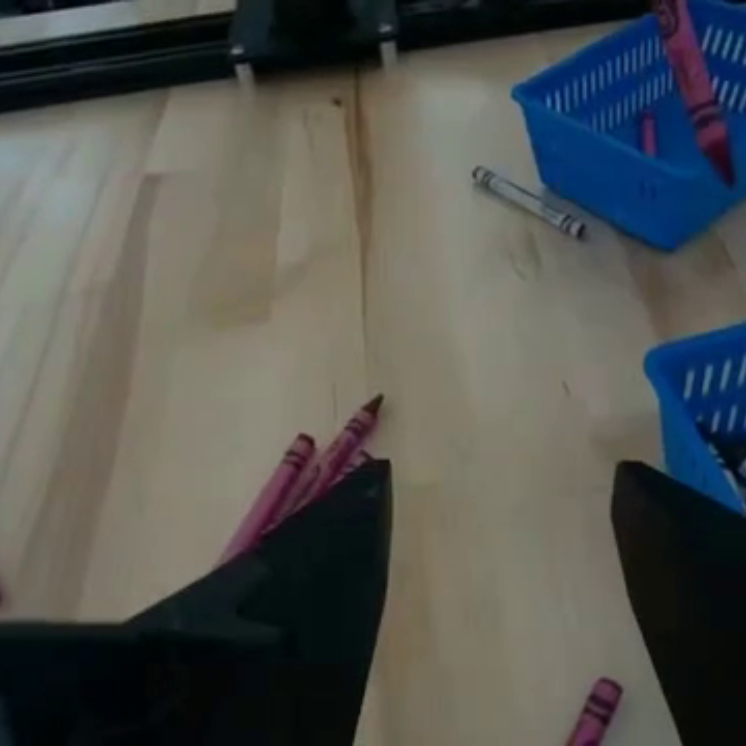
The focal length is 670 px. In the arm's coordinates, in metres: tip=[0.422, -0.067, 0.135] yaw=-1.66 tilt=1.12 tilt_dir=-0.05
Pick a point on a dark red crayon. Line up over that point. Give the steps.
Dark red crayon: at (606, 693)
Where the gripper would land: (523, 740)
Gap right in the picture ~ 0.027 m
Gap up in the picture ~ 0.011 m
Picture right, in the arm's axes = (cos(yaw), sin(yaw)) = (cos(-1.66), sin(-1.66)) = (-0.089, -0.996)
Picture up, in the arm's axes = (-sin(yaw), cos(yaw)) = (0.996, -0.089)
Move = gap right * picture right + gap up * picture up = 0.027 * (-0.089, -0.996) + 0.011 * (0.996, -0.089) = (0.009, -0.028) m
Target = tip + move = (0.422, -0.067) + (0.009, -0.028) = (0.431, -0.095) m
Length of the move = sqrt(0.009**2 + (-0.028)**2) = 0.029 m
Lined up before the move (within 0.02 m)? 0.029 >= 0.02, so no
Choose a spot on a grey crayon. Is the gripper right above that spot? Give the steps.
Grey crayon: at (492, 183)
Where the gripper would land: (523, 740)
Gap right in the picture ~ 0.005 m (measured parallel to the ground, though from here the point appears left of the landing spot)
Gap up in the picture ~ 0.282 m
Picture right, in the arm's axes = (cos(yaw), sin(yaw)) = (cos(-1.66), sin(-1.66)) = (-0.089, -0.996)
Picture up, in the arm's axes = (-sin(yaw), cos(yaw)) = (0.996, -0.089)
Move = gap right * picture right + gap up * picture up = 0.005 * (-0.089, -0.996) + 0.282 * (0.996, -0.089) = (0.280, -0.030) m
Target = tip + move = (0.422, -0.067) + (0.280, -0.030) = (0.702, -0.097) m
Length of the move = sqrt(0.280**2 + (-0.030)**2) = 0.282 m
Lined up (within 0.02 m)? 0.282 >= 0.02, so no
